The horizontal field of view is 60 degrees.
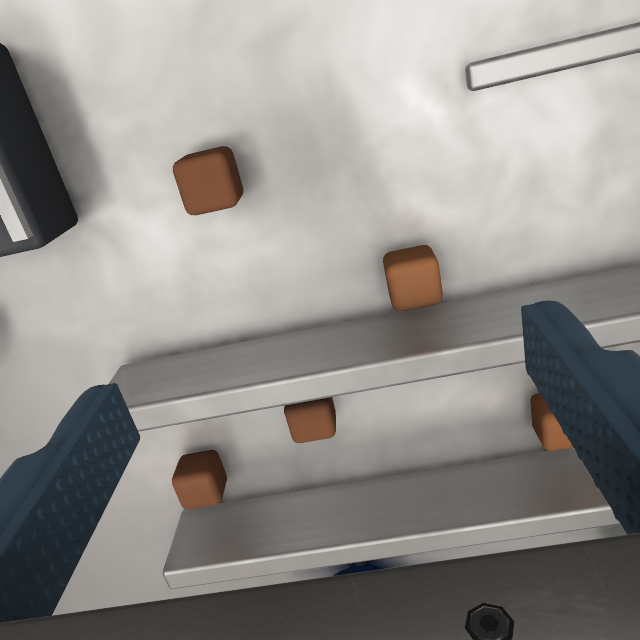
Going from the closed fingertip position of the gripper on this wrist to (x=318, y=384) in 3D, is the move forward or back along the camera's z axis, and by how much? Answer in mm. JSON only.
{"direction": "forward", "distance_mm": 153}

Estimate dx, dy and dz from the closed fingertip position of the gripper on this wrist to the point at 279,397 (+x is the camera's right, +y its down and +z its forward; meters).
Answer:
(-0.022, 0.028, 0.158)

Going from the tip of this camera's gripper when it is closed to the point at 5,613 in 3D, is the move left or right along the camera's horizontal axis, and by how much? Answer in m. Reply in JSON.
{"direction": "left", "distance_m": 0.056}

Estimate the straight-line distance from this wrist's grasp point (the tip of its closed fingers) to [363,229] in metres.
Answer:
0.192

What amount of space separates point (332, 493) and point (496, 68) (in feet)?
0.964

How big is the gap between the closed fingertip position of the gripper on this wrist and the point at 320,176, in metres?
0.191

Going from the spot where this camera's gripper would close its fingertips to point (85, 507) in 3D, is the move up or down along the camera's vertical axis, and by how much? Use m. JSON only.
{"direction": "down", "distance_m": 0.028}

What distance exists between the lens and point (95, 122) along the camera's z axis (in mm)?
307

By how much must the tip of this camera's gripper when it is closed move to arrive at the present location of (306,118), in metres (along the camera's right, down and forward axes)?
(-0.007, -0.126, 0.151)

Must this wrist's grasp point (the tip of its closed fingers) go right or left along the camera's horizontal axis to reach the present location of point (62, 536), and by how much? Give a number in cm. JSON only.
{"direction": "left", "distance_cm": 5.4}

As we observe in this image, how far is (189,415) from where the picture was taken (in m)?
0.318

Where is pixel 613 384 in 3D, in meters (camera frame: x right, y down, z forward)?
(0.055, 0.012, 0.105)

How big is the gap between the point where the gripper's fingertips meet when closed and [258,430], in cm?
25.3

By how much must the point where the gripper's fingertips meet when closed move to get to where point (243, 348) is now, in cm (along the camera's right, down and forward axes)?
(-4.8, 0.3, 19.9)

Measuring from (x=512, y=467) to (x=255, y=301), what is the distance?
21.3cm

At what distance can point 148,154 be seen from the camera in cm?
31.4

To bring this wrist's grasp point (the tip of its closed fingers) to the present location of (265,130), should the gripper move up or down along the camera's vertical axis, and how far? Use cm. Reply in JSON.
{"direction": "up", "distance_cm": 12.0}

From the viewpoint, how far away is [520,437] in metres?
0.394

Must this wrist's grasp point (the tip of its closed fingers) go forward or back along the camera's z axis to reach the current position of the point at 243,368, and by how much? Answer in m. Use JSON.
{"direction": "forward", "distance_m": 0.175}

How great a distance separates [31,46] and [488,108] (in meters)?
0.244
